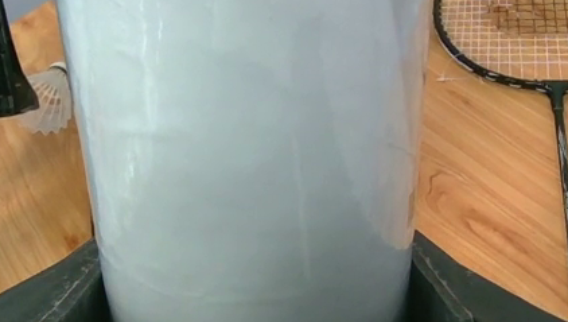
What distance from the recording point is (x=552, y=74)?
0.484m

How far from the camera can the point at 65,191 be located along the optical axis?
513mm

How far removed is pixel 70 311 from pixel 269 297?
0.033 metres

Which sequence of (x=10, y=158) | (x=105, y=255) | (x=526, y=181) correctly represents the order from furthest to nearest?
(x=10, y=158) → (x=526, y=181) → (x=105, y=255)

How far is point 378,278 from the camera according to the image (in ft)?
0.293

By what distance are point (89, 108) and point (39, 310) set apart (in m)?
0.032

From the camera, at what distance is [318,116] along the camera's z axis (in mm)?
73

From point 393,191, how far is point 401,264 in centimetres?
1.7

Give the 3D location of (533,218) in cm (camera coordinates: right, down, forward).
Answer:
(17.7, 4.1, 41.6)

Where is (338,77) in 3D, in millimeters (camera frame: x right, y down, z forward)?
(7, -10, 72)

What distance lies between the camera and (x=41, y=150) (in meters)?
0.550

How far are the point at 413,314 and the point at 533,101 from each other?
0.418 meters

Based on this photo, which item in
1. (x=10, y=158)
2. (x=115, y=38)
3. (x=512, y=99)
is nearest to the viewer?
(x=115, y=38)

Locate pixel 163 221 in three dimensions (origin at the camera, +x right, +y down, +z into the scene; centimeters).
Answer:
(-1.6, 0.8, 7.8)

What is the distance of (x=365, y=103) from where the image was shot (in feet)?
0.248

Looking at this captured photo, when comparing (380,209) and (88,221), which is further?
(88,221)

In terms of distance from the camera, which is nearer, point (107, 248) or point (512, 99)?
point (107, 248)

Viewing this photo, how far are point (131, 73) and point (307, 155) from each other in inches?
0.96

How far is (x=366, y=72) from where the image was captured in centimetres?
7.4

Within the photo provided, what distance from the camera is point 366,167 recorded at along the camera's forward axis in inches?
3.13

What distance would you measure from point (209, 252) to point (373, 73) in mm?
32

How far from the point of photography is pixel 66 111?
55.3cm
